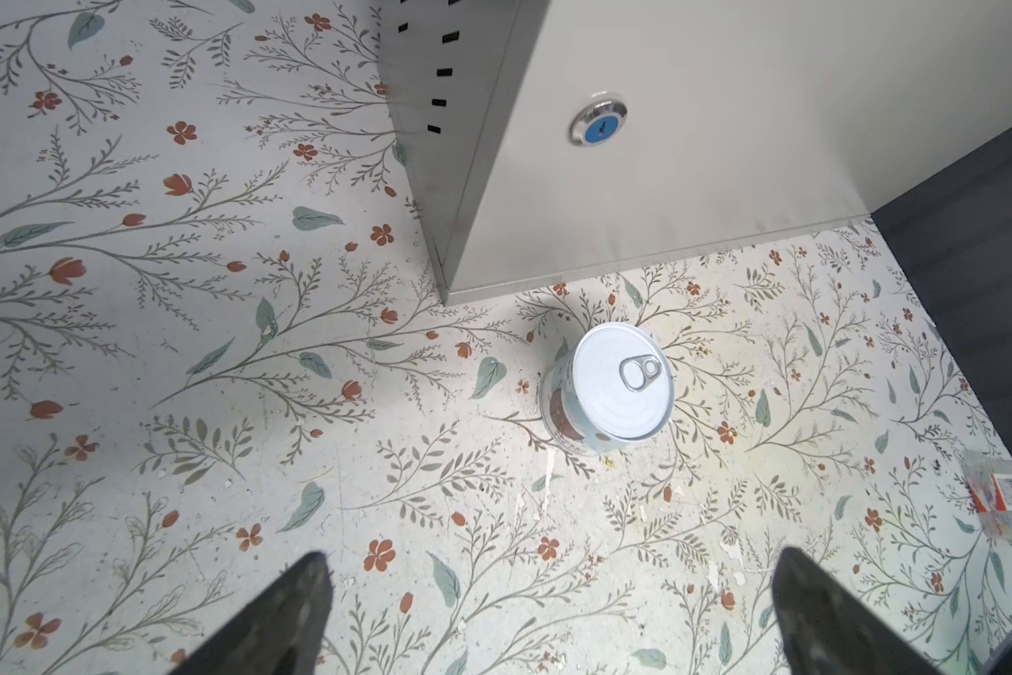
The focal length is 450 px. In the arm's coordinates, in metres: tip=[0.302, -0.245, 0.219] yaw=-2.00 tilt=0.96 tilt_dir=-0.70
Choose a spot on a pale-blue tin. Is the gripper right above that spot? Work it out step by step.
Pale-blue tin: pixel (617, 390)
Where the gripper would land: (425, 560)
Gap right in the picture ≈ 0.102 m
Gap up in the picture ≈ 0.090 m
Picture right, in the arm's axes = (cos(yaw), sin(yaw)) = (cos(-2.00), sin(-2.00)) = (-0.416, -0.909)
Picture up, in the arm's axes = (-sin(yaw), cos(yaw)) = (0.909, -0.416)
Move = gap right × picture right + gap up × picture up = 0.102 × (-0.416, -0.909) + 0.090 × (0.909, -0.416) = (0.039, -0.130) m
Goal = tip + move = (0.302, -0.245) + (0.039, -0.130) = (0.341, -0.375) m
Length of the move = √(0.039² + (-0.130)²) = 0.136 m
Lined up (within 0.02 m)? 0.136 ≥ 0.02, so no
